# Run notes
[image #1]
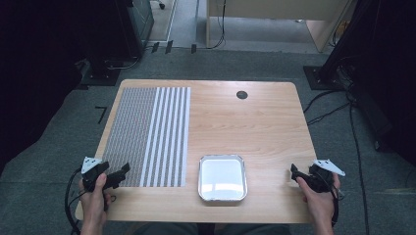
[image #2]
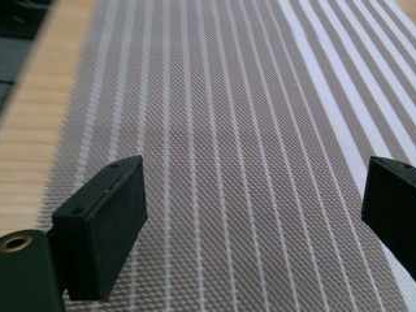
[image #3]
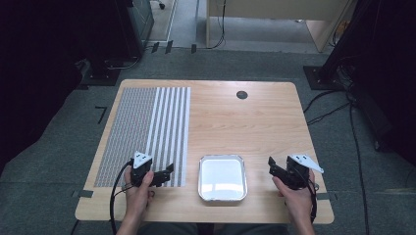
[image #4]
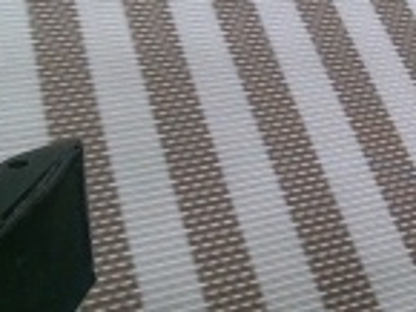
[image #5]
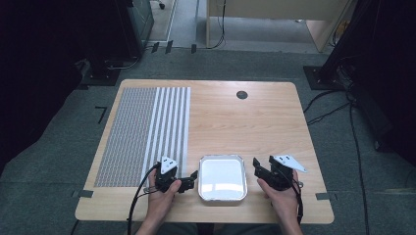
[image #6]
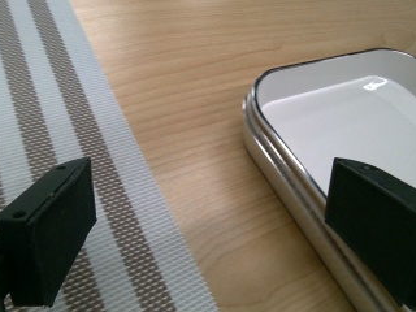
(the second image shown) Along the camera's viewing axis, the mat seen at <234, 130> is 0.160 m out.
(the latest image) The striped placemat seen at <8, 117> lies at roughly 0.125 m from the camera.
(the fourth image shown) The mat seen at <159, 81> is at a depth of 0.149 m.
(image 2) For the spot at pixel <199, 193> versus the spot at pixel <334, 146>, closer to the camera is the spot at pixel <199, 193>.
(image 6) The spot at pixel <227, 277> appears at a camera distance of 0.114 m.
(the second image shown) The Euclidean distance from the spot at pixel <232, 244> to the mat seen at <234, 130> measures 0.066 m.
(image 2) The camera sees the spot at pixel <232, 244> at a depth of 0.123 m.
